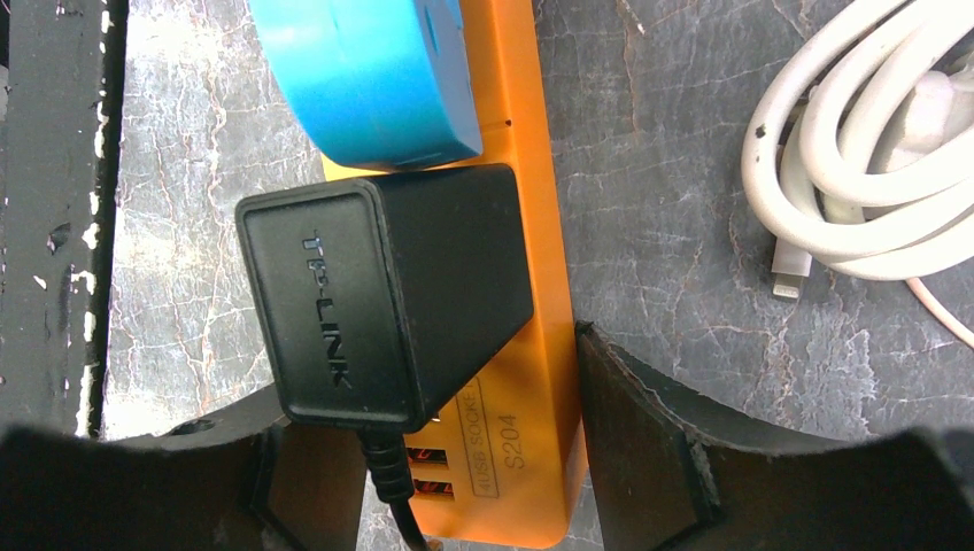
Euclidean distance, fingertips → the blue plug @ (368, 75)? Use centimeters. Round it. 10 cm.
How far the fingers are from the black adapter @ (379, 287)? Use centimeters. Round it. 9 cm.
